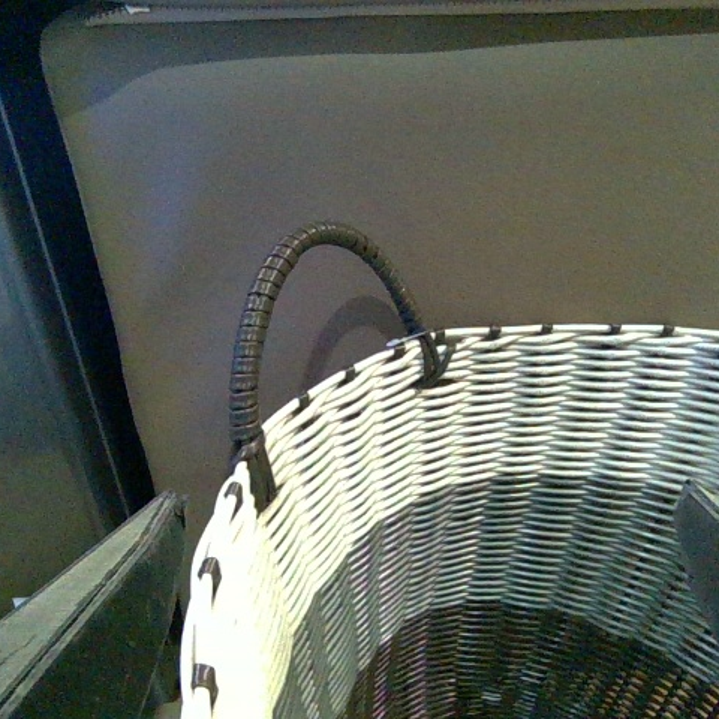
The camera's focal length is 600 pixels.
- For the woven basket at <336, 391>, what's the left/right correction for the gripper?
a: 1.0 inches to the right
b: 1.0 inches to the left
- b
